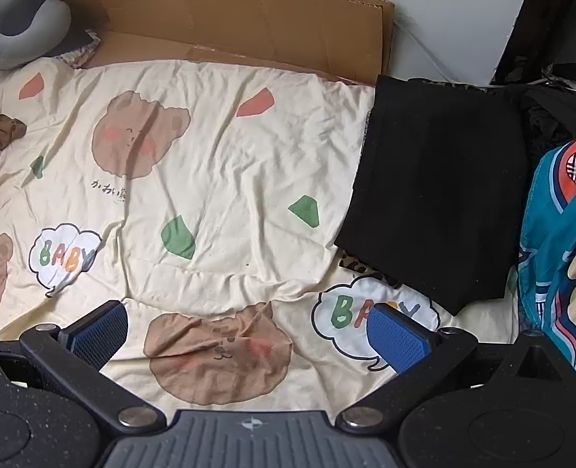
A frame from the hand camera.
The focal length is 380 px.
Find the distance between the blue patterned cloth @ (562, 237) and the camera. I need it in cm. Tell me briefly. The blue patterned cloth @ (562, 237) sits about 42.3 cm away.
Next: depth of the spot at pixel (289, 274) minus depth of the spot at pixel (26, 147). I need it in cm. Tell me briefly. I'd say -12.7 cm.
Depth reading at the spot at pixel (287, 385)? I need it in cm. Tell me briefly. About 50.8 cm from the camera.
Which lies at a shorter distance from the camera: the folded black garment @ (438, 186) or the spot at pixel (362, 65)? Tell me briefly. The folded black garment @ (438, 186), it seems.
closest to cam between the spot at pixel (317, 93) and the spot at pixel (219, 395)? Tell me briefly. The spot at pixel (219, 395) is the nearer one.
